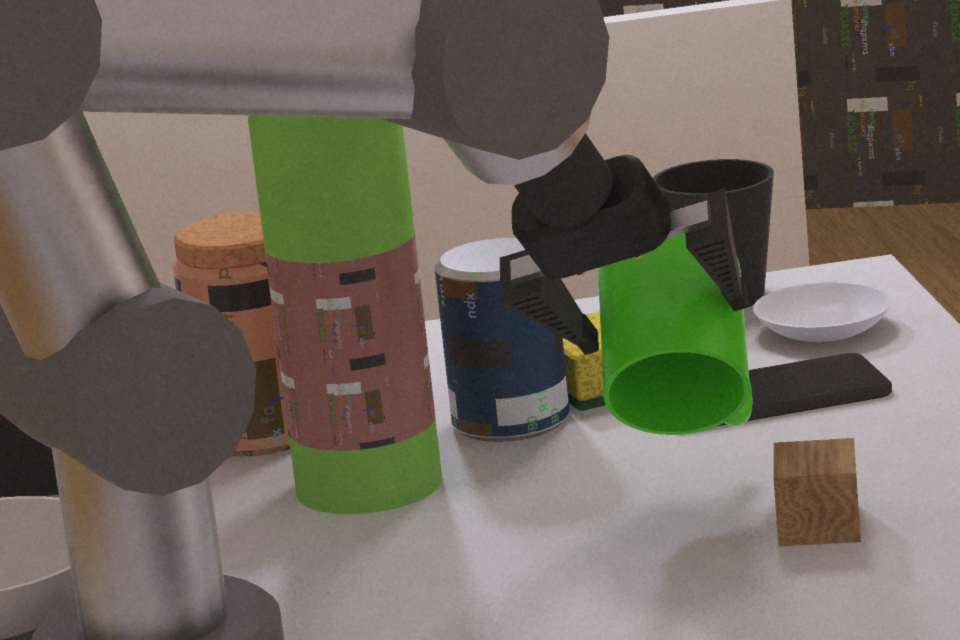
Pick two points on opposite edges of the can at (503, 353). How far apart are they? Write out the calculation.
Real size ≈ 12.6 cm
Edges: (491, 239), (513, 440)
Size in the image = √((513 − 491)² + (440 − 239)²) = 202 px
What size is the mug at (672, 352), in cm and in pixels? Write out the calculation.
Real size ≈ 11.1 cm
Edges: (662, 243), (681, 434)
Size in the image = √((681 − 662)² + (434 − 243)²) = 192 px
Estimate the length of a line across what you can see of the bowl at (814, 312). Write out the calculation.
Real size ≈ 8.8 cm
Edges: (754, 312), (885, 312)
Size in the image = 885 − 754 = 131 px
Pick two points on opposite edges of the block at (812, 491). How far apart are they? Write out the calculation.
Real size ≈ 4.4 cm
Edges: (775, 494), (856, 489)
Size in the image = √((856 − 775)² + (494 − 489)²) = 81 px
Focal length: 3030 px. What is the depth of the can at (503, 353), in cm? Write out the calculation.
Distance = focal length × real size ÷ size in the image = 3030 × 12.6 ÷ 202 = 189.0 cm
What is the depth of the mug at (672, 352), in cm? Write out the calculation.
Distance = focal length × real size ÷ size in the image = 3030 × 11.1 ÷ 192 = 175.2 cm
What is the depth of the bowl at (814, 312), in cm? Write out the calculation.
Distance = focal length × real size ÷ size in the image = 3030 × 8.8 ÷ 131 = 203.5 cm
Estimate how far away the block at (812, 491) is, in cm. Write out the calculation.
Distance = focal length × real size ÷ size in the image = 3030 × 4.4 ÷ 81 = 164.6 cm
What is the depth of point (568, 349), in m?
1.896
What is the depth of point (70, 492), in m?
1.516
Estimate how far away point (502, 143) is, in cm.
148.5
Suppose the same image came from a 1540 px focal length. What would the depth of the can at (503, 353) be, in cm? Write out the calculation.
Distance = focal length × real size ÷ size in the image = 1540 × 12.6 ÷ 202 = 96.1 cm
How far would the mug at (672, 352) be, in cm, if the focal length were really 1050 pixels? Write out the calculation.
Distance = focal length × real size ÷ size in the image = 1050 × 11.1 ÷ 192 = 60.7 cm
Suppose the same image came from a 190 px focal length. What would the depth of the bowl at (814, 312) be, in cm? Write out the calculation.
Distance = focal length × real size ÷ size in the image = 190 × 8.8 ÷ 131 = 12.8 cm
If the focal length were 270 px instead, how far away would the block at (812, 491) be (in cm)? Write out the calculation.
Distance = focal length × real size ÷ size in the image = 270 × 4.4 ÷ 81 = 14.7 cm
